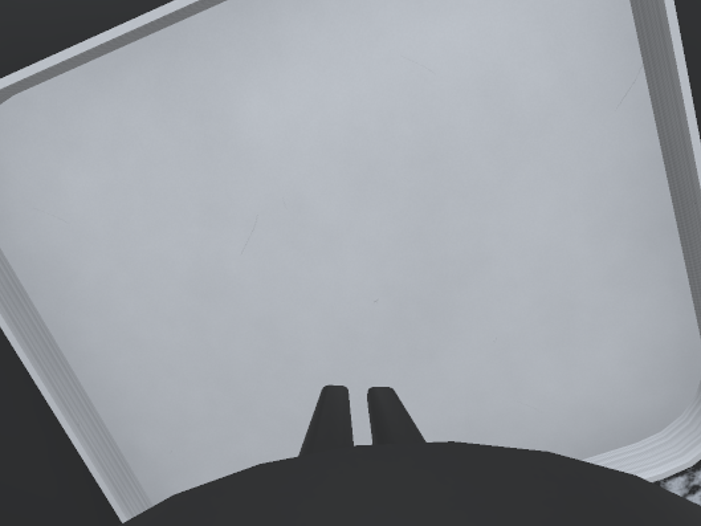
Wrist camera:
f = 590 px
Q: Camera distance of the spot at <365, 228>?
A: 243 millimetres
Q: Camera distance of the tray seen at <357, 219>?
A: 241 millimetres
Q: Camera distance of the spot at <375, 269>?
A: 248 millimetres
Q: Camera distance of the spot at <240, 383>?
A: 262 millimetres
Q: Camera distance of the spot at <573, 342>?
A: 262 millimetres
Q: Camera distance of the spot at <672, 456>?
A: 262 millimetres
